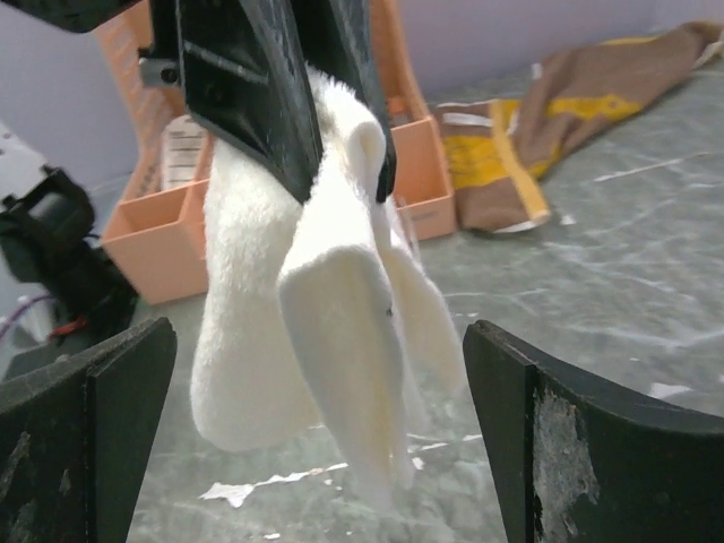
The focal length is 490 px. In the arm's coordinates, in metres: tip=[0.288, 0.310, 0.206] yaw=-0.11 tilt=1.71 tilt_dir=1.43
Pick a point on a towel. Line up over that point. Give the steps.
Towel: pixel (327, 317)
Spot straight below the gripper: (319, 330)
Gap right in the picture: about 0.009 m
Gap up in the picture: about -0.016 m, after correcting for the viewing angle (in raw pixels, the point is above the landing spot)
Picture right, in the arm's axes = (cos(yaw), sin(yaw)) = (cos(-0.11), sin(-0.11)) = (0.994, -0.110)
Picture up, in the arm's axes = (-sin(yaw), cos(yaw)) = (0.110, 0.994)
Move = gap right * picture right + gap up * picture up = 0.009 * (0.994, -0.110) + (-0.016) * (0.110, 0.994) = (0.007, -0.017) m
Goal = tip + move = (0.288, 0.310) + (0.007, -0.017) = (0.295, 0.293) m
Length of the move = sqrt(0.007^2 + (-0.017)^2) = 0.018 m
Lined up to begin with (within 0.02 m)? 0.018 < 0.02, so yes
